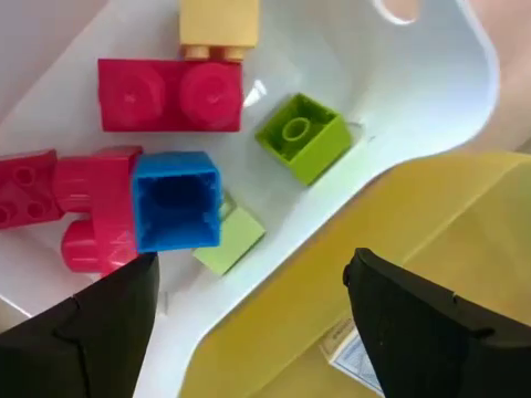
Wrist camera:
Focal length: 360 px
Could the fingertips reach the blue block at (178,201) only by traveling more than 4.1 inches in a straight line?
No
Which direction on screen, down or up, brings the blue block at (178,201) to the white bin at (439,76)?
Up
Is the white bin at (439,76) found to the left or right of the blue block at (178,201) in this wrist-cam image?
Right
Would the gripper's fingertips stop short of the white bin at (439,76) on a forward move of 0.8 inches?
Yes
